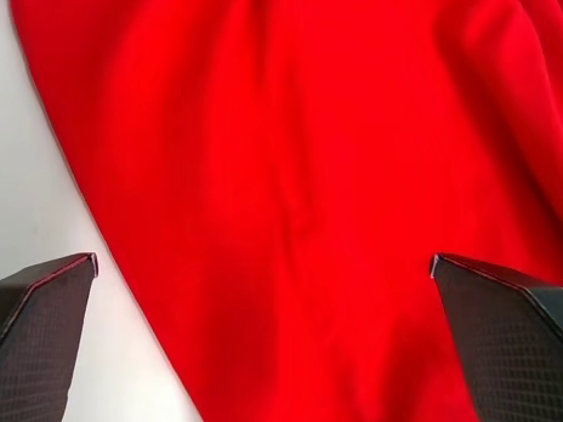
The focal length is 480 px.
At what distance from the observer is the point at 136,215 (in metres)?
0.154

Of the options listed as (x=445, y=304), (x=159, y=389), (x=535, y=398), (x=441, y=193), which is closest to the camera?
(x=535, y=398)

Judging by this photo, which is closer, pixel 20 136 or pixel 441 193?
pixel 20 136

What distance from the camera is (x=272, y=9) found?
0.620 ft

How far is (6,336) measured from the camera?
6.0 centimetres

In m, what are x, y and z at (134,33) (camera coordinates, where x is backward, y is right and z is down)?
(-0.168, -0.053, -0.064)

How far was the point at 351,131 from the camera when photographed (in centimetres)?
19.1

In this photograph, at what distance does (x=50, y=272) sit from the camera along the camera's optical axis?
77 mm

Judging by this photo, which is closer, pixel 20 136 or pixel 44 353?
pixel 44 353

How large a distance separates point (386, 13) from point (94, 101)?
0.430ft

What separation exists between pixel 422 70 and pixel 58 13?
149 mm

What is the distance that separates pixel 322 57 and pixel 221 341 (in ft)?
0.385

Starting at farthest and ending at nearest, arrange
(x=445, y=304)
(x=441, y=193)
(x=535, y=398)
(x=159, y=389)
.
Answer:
(x=441, y=193), (x=159, y=389), (x=445, y=304), (x=535, y=398)

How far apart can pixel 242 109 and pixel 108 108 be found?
4.8cm

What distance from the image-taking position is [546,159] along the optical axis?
0.671 feet

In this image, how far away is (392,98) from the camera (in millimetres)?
203

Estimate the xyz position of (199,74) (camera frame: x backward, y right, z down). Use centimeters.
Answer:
(-17.2, -3.0, -5.0)

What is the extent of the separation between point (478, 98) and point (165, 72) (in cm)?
13.8

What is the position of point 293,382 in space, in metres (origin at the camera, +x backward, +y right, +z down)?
(-0.158, 0.004, 0.057)

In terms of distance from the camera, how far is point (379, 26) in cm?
20.8

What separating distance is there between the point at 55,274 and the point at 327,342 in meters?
0.110

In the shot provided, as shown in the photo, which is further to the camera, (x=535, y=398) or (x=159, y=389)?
(x=159, y=389)

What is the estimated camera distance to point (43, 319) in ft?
0.234
